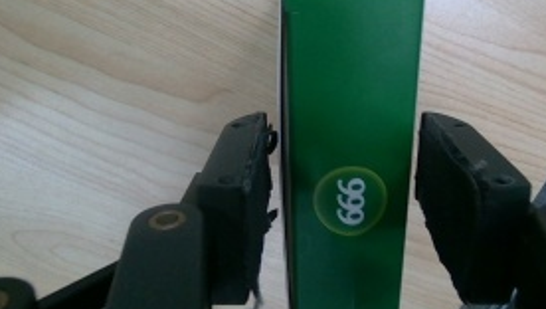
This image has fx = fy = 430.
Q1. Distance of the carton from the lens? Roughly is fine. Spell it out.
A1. nine centimetres

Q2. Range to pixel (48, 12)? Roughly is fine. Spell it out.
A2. twenty-one centimetres

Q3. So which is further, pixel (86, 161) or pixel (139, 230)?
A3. pixel (86, 161)

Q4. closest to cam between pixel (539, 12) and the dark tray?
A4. not in the image

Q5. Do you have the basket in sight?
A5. no

